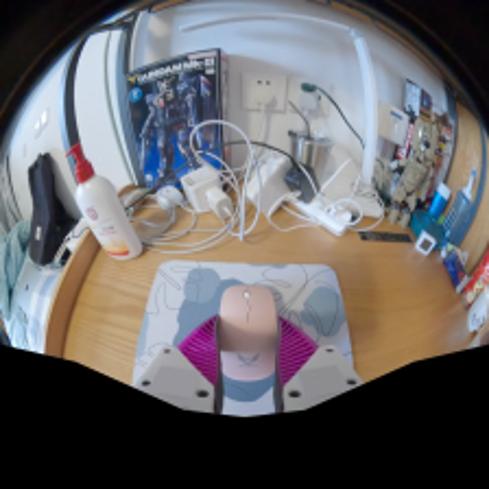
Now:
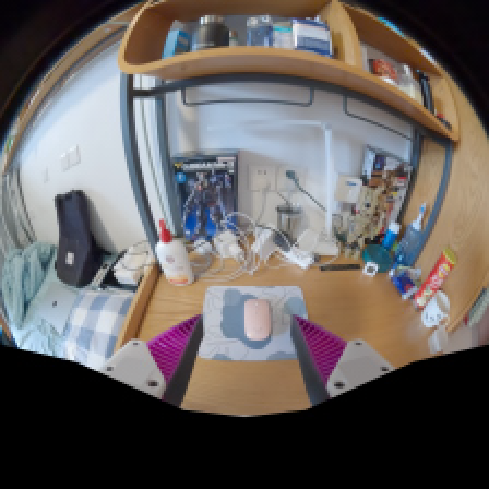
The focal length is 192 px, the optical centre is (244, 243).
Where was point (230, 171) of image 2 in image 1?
[209, 71]
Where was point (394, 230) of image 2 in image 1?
[443, 194]
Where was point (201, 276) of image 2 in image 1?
[155, 243]
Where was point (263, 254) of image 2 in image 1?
[263, 203]
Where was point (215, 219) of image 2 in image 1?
[186, 150]
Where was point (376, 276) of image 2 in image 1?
[431, 255]
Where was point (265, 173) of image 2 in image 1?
[268, 84]
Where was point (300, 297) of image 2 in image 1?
[334, 289]
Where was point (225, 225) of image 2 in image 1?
[203, 160]
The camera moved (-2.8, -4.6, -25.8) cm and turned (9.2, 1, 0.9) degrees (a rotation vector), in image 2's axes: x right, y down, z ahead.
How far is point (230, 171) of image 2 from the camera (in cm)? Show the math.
Match in image 1: (209, 71)
Lens distortion: too large to triangulate
Estimated depth ≈ 51.0 cm
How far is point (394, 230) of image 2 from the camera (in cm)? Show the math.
Match in image 1: (443, 194)
Lens distortion: too large to triangulate
Estimated depth ≈ 53.9 cm
